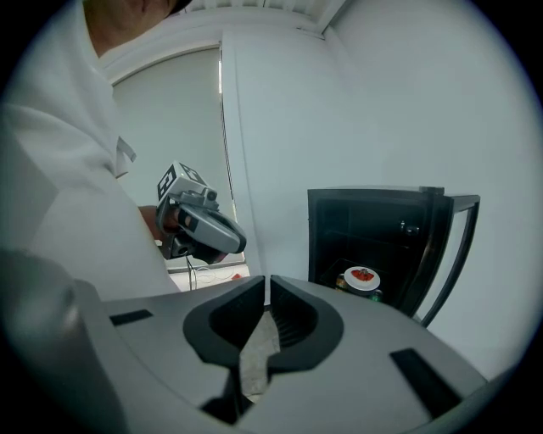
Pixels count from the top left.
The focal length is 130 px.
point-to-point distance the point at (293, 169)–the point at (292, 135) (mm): 236
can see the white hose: no
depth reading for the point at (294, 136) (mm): 768
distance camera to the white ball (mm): can't see any white ball
